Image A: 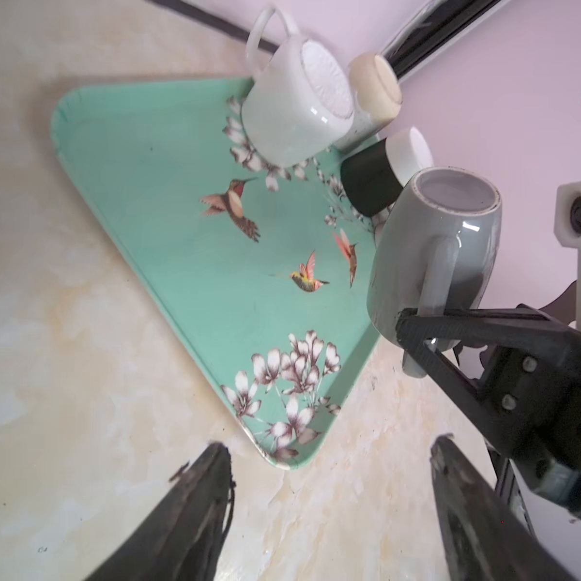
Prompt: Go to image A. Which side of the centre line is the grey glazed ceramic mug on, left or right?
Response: right

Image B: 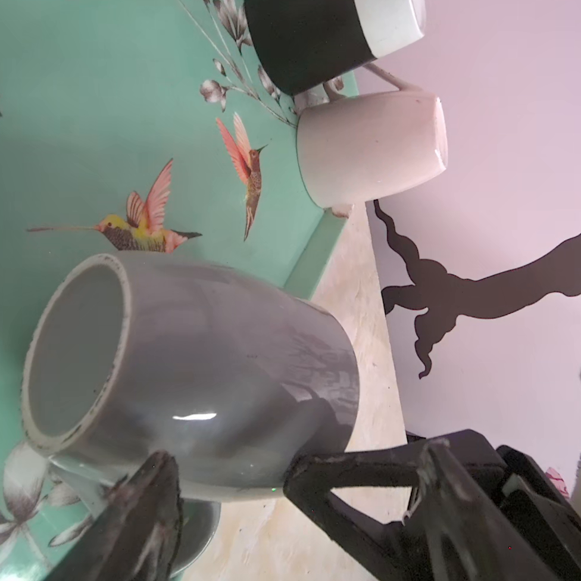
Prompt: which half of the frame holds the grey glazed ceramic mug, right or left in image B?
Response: left

